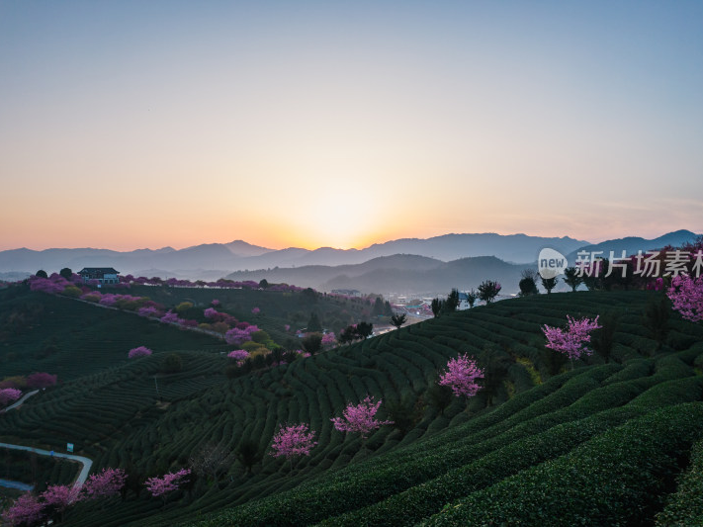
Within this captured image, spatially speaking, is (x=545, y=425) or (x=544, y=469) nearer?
(x=544, y=469)

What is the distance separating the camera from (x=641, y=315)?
3850 cm

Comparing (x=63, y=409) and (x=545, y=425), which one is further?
(x=63, y=409)

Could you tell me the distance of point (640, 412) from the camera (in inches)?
587

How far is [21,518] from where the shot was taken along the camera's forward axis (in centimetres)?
3764

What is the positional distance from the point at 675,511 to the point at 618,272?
229ft

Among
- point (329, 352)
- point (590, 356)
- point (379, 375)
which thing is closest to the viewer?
point (590, 356)

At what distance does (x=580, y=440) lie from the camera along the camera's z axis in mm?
12831

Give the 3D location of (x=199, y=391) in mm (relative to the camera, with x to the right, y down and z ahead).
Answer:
(-29731, 25176, 71703)

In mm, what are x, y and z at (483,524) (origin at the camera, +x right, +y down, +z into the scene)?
(2908, 5763, 7848)

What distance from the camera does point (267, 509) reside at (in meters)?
11.3

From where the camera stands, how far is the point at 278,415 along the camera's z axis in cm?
4491

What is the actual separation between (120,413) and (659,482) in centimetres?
7829

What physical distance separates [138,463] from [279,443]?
73.6ft

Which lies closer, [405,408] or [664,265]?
[405,408]

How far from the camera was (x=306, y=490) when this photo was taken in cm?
1384

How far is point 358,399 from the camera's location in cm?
4190

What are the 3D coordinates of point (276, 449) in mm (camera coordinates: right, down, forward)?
(-7245, 18165, 35325)

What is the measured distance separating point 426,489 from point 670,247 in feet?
220

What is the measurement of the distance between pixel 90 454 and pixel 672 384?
73.5 meters

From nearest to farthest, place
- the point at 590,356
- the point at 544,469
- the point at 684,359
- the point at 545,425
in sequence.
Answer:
the point at 544,469, the point at 545,425, the point at 684,359, the point at 590,356

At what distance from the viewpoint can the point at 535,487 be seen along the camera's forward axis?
8959 mm

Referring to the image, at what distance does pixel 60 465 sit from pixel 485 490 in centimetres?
6888
